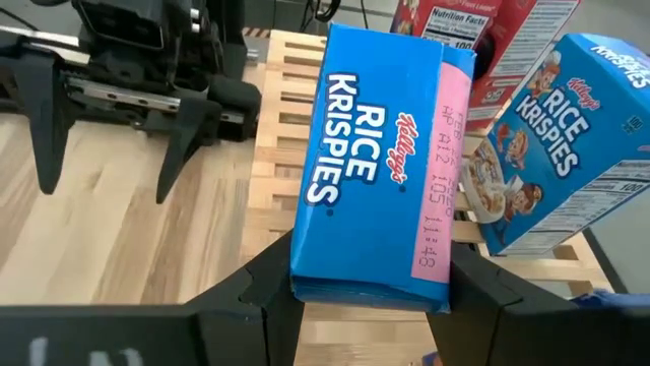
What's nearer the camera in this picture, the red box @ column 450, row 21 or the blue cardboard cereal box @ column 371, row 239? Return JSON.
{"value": "blue cardboard cereal box"}

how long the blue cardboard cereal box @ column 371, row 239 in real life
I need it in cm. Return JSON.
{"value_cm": 7.0}

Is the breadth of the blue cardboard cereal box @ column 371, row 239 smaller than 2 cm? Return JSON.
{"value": false}

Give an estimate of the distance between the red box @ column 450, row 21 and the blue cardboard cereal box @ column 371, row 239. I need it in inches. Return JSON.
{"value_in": 7.1}

